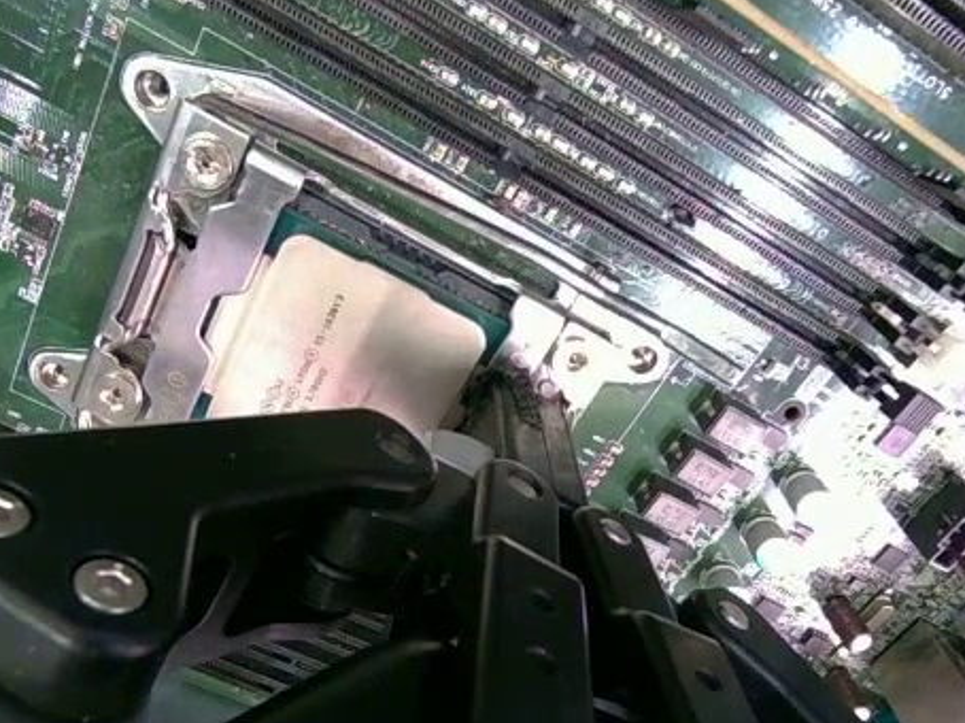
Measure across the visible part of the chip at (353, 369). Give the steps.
Physical size ≈ 3.9 cm
Edge pixels: (241, 316), (445, 414)
Size in the image = √((445 − 241)² + (414 − 316)²) = 226 px
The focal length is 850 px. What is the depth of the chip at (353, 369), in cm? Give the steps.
Distance = focal length × physical size ÷ size in the image = 850 × 3.9 ÷ 226 = 14.7 cm
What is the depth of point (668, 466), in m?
0.17
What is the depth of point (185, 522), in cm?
8.3
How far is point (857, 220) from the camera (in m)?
0.14
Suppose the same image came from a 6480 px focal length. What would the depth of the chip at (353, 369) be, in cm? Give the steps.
Distance = focal length × physical size ÷ size in the image = 6480 × 3.9 ÷ 226 = 111.8 cm
